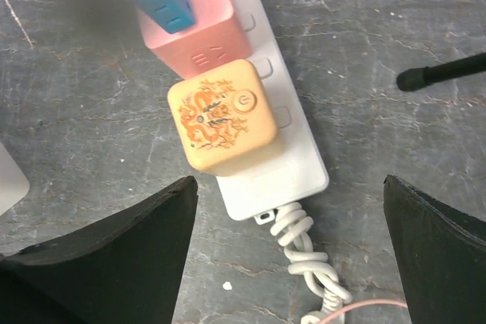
[request] A vertical partition drawn in the image halfway between the tan dragon-print plug and the long white power strip splits the picture in two. Which part holds the long white power strip: right or left?
[reply] right
[request] If the long white power strip were nudged slightly to the left from the camera's view, would the long white power strip and the tan dragon-print plug end up further apart or closer together?
[reply] closer together
